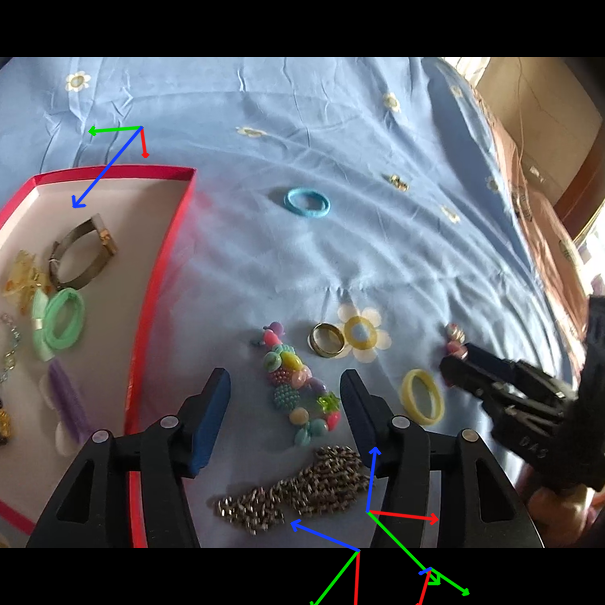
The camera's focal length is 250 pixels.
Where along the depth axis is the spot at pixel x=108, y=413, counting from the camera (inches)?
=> 3.5 in
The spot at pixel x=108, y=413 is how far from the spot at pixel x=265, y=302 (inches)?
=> 4.6 in
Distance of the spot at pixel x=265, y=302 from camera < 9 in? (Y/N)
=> Y
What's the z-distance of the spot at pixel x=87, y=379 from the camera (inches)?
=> 3.6 in
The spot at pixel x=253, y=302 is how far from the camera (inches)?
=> 6.1 in
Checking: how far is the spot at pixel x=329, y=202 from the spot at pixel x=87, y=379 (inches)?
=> 9.3 in
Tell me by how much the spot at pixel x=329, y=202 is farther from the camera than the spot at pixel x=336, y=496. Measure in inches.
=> 4.9 in
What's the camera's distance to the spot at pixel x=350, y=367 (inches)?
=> 5.8 in
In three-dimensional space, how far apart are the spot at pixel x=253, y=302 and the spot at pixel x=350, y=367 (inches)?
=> 2.9 in
